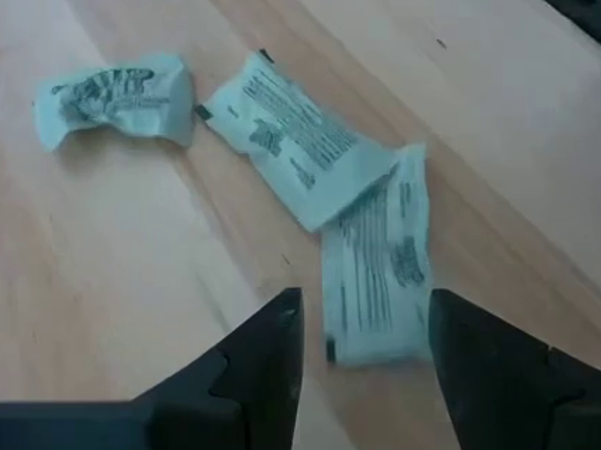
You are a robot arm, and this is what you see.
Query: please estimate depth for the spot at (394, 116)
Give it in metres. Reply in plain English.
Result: The camera sees the spot at (394, 116) at a depth of 0.144 m.
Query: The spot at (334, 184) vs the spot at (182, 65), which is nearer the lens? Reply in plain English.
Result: Checking the spot at (334, 184) against the spot at (182, 65), the one with less depth is the spot at (334, 184).
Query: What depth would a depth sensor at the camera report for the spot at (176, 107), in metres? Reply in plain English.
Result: The spot at (176, 107) has a depth from the camera of 0.146 m.
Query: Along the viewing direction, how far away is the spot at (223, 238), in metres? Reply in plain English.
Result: In camera coordinates, the spot at (223, 238) has a depth of 0.133 m.
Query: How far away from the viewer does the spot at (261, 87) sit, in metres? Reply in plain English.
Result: The estimated depth of the spot at (261, 87) from the camera is 0.147 m.
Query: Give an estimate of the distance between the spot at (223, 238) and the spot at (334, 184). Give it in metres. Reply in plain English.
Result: The spot at (223, 238) and the spot at (334, 184) sit about 0.035 m from each other.
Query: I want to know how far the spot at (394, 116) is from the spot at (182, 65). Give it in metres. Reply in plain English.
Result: The actual distance between the spot at (394, 116) and the spot at (182, 65) is close to 0.072 m.
